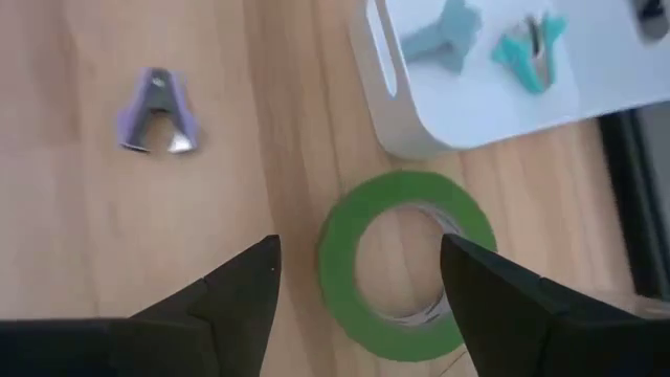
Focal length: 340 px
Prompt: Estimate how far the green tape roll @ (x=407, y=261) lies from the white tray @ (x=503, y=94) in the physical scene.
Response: 15.0 centimetres

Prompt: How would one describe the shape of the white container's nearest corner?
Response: Rounded

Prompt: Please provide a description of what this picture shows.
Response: Two dark gripper fingers are positioned over a green roll of tape on a wooden surface, with a small lilac staple remover to the left and a white tray holding teal and light blue items at the upper right.

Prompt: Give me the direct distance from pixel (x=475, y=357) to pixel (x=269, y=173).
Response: 17.4 centimetres

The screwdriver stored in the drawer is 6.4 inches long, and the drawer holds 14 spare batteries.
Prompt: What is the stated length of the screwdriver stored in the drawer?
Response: 6.4 inches

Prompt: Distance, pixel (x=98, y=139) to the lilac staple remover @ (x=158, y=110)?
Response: 4.2 centimetres

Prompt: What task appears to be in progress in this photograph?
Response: Grasping a roll of tape

